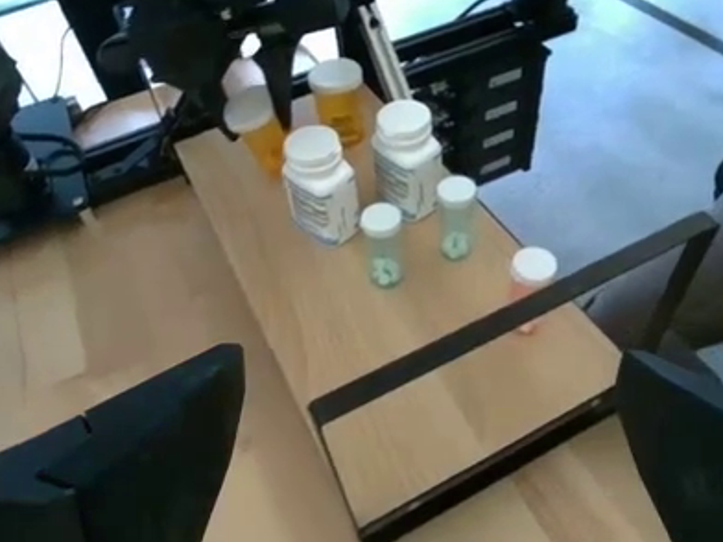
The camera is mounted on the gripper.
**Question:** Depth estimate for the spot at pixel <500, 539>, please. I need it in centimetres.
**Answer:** It's 35.4 centimetres away.

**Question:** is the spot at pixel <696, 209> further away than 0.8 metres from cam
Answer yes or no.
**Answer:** Yes.

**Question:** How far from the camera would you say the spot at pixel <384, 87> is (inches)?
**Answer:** 22.3 inches, roughly.

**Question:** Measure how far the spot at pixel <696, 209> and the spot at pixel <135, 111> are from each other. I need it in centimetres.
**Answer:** The distance is about 144.2 centimetres.

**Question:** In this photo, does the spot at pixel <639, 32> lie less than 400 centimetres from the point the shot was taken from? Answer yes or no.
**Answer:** Yes.

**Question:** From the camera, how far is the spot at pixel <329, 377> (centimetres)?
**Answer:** It's 38.8 centimetres away.

